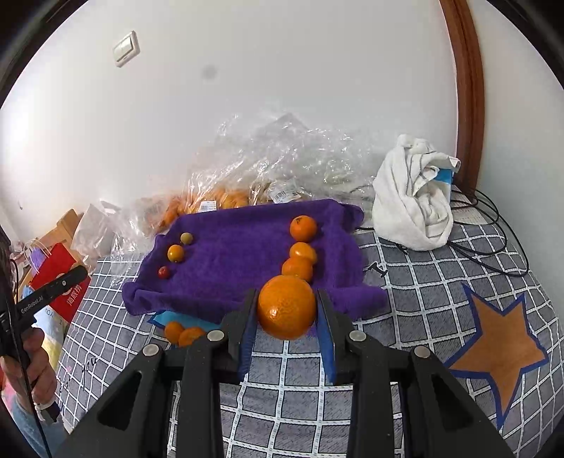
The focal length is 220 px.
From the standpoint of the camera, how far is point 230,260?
348 mm

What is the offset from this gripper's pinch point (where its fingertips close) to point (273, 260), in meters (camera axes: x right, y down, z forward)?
(-0.022, -0.006, 0.200)

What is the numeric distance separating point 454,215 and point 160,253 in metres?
0.560

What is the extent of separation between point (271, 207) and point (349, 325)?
0.321m

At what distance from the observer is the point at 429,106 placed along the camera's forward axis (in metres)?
0.349

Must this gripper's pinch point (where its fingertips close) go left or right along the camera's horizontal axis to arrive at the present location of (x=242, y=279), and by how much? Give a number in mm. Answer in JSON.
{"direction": "left", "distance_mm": 66}

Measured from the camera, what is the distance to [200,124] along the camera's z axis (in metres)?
0.439

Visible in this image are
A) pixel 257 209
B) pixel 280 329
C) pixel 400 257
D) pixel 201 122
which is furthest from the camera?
pixel 201 122

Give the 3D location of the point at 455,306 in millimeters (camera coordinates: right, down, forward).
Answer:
(206, 81, 197)

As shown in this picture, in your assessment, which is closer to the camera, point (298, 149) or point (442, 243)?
point (442, 243)

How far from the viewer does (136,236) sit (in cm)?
43.0

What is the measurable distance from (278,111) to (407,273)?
0.403m

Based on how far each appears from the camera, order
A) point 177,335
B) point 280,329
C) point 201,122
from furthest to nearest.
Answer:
point 201,122 → point 177,335 → point 280,329

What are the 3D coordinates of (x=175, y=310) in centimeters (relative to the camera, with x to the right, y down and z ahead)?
(-16.6, 10.5, 28.3)

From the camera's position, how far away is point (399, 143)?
0.412 m

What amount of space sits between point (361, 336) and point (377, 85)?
0.488 metres

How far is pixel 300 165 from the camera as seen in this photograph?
0.426 metres

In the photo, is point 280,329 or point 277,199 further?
point 277,199

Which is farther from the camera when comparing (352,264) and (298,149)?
(298,149)

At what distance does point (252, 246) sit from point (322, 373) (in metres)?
0.232

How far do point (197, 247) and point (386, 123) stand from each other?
1.586 feet

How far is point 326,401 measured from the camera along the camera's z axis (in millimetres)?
169

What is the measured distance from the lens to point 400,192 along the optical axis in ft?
0.900

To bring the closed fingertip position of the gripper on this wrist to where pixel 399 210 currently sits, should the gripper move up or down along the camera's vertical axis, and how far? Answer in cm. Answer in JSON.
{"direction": "up", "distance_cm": 7.6}

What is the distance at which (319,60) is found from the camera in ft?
1.084

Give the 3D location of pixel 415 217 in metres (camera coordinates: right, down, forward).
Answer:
(0.171, -0.030, 0.253)

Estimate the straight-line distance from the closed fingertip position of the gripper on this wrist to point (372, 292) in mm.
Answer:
120
